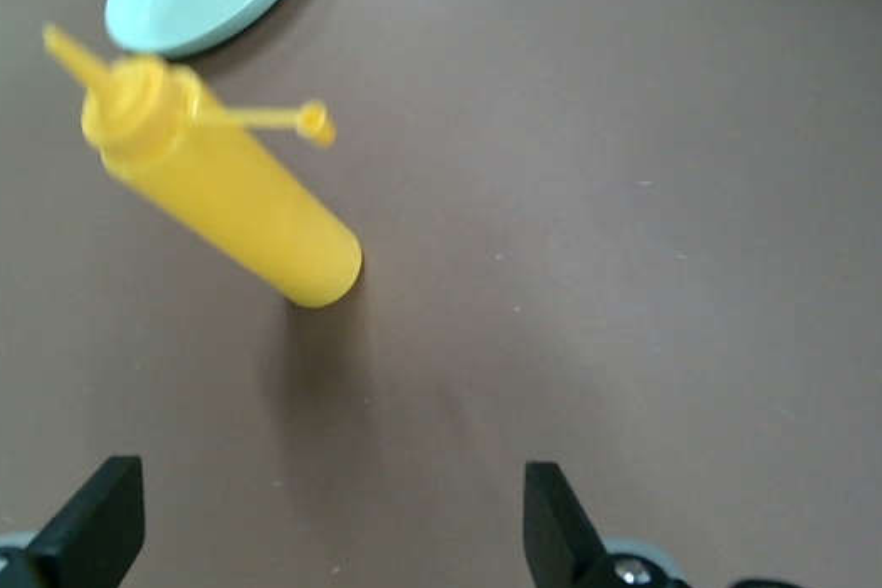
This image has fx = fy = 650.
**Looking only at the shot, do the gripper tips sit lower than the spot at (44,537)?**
no

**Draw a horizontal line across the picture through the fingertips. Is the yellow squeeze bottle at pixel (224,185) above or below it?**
above

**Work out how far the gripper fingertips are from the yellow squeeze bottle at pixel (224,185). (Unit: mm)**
about 127 mm

